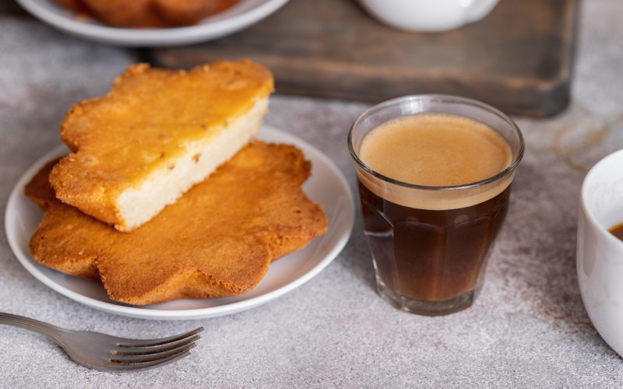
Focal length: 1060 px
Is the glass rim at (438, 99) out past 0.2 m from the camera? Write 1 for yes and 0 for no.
1
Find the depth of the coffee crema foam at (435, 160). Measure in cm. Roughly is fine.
Close to 42 cm.
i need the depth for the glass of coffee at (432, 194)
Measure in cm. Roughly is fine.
It's 40 cm away.
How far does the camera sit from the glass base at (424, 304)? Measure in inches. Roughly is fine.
Somewhere near 17 in.
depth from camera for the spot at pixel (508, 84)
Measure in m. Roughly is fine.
Depth: 0.54 m.
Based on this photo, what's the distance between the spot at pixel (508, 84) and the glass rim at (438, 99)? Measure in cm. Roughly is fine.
Just about 11 cm.
